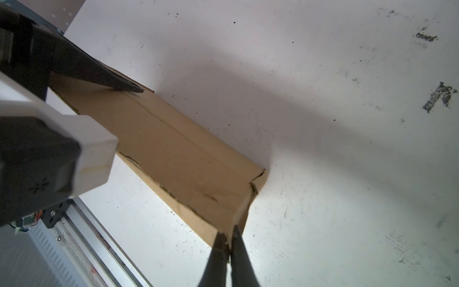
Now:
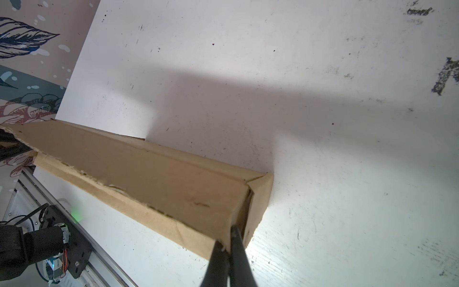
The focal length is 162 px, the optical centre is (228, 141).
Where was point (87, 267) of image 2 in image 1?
[63, 219]
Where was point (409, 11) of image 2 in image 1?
[418, 34]
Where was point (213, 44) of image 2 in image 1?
[234, 22]
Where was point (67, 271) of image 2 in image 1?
[39, 220]
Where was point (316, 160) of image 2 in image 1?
[313, 150]
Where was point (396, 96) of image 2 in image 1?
[393, 106]
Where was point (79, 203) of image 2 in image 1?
hidden
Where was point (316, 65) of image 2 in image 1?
[329, 65]
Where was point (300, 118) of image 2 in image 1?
[306, 110]
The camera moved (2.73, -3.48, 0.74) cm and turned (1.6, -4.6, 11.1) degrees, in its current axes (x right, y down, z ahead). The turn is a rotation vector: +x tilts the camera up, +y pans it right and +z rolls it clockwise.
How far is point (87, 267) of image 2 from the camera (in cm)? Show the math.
Same point in image 1: (63, 219)
Lens distortion: small, but non-square pixels can throw off triangulation
Depth by eye ≈ 36.3 cm
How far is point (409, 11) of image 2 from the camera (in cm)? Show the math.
Same point in image 1: (418, 34)
Lens distortion: small, but non-square pixels can throw off triangulation
Depth by eye ≈ 22.6 cm
